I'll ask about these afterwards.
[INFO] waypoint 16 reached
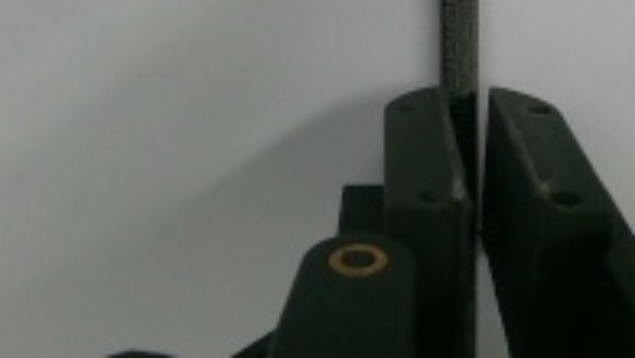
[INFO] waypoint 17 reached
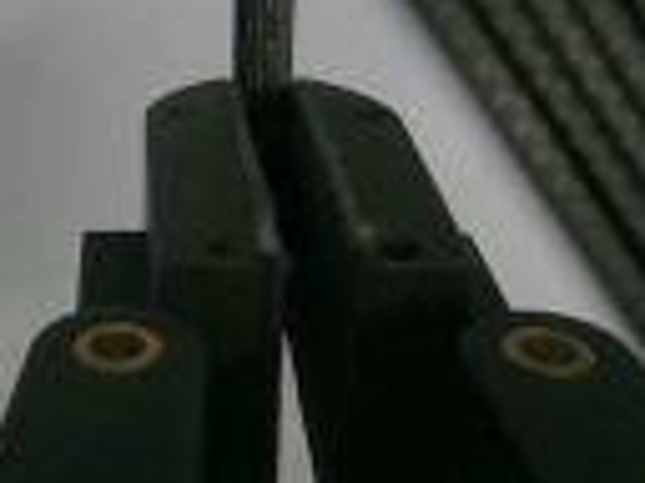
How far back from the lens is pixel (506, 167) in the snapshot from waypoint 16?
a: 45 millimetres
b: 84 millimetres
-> b
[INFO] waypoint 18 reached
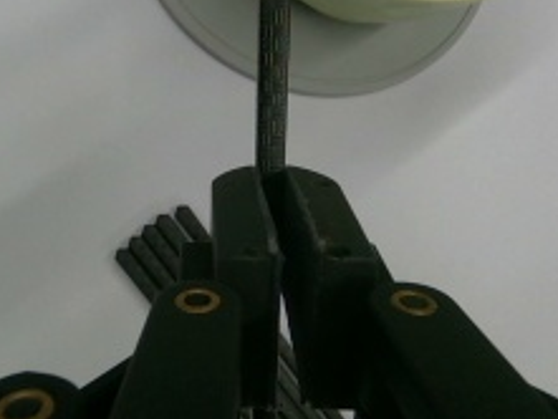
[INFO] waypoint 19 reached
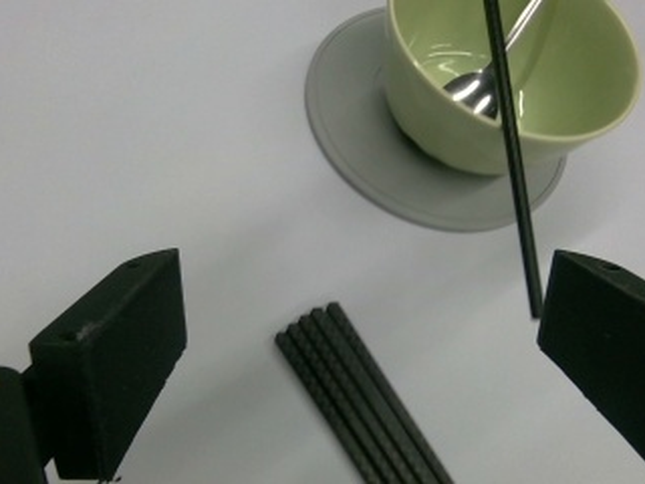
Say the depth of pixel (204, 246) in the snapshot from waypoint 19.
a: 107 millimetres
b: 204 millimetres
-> b
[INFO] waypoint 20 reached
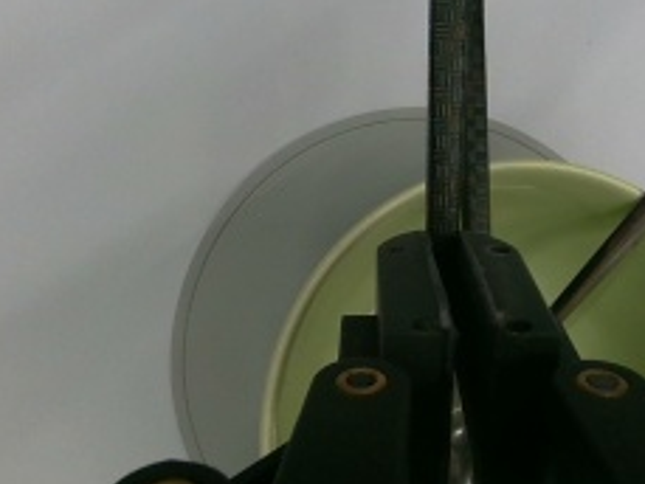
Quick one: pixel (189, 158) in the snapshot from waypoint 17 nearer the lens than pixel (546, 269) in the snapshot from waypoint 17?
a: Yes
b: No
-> a
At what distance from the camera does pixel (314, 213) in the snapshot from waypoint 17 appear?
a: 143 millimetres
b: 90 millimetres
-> b
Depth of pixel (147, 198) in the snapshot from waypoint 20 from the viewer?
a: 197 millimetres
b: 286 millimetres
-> a
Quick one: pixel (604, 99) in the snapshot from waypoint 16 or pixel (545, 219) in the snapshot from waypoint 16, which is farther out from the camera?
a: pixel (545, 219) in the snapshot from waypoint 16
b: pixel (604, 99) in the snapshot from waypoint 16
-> b
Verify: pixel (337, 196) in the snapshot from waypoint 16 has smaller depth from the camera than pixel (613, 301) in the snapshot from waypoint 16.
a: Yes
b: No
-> b
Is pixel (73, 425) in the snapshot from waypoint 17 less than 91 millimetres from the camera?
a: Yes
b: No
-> a
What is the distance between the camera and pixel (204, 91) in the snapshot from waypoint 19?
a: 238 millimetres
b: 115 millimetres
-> a
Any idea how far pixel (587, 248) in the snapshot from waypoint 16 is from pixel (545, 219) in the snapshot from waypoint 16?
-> 6 millimetres
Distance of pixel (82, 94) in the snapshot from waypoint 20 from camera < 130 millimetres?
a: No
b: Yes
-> a
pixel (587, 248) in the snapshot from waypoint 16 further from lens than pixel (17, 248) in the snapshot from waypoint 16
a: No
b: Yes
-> a
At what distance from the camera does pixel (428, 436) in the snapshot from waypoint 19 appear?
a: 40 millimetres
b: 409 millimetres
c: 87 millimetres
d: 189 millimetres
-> d
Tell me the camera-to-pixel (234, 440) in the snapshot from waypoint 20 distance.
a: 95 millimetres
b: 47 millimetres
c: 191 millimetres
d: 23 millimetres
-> c
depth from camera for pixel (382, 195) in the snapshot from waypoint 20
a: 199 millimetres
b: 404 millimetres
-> a
